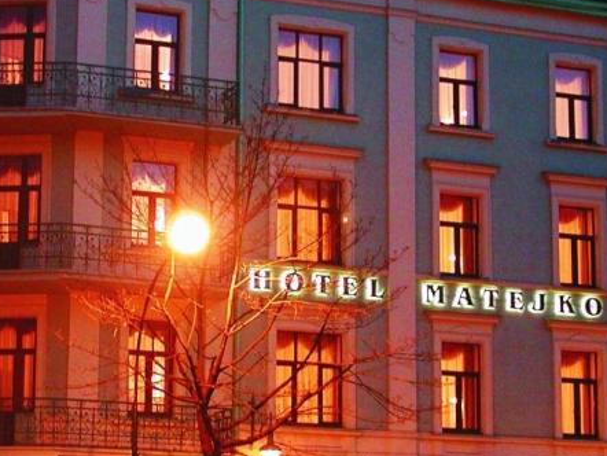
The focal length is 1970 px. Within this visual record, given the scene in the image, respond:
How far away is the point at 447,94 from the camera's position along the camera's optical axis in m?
45.3

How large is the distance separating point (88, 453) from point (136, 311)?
3.08m

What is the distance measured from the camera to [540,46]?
46.3 meters

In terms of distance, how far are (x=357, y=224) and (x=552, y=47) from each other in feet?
22.8

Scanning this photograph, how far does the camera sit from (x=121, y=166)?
41.2 m

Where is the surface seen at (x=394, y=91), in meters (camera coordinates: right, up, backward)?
(2.05, 3.07, -44.34)

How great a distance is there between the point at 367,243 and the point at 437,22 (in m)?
5.58

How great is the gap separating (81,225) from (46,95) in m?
2.82

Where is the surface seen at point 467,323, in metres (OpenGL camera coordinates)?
(3.66, -2.13, -44.23)

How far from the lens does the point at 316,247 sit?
4283 centimetres

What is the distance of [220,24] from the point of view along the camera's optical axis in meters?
42.7

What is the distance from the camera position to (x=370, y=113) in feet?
145

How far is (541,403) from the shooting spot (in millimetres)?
44752

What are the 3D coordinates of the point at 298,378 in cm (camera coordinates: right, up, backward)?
(-10, -322, -4223)

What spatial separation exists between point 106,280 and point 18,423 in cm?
339

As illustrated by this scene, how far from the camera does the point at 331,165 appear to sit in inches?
1710

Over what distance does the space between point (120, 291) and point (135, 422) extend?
3897 mm

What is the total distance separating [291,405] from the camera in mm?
40977
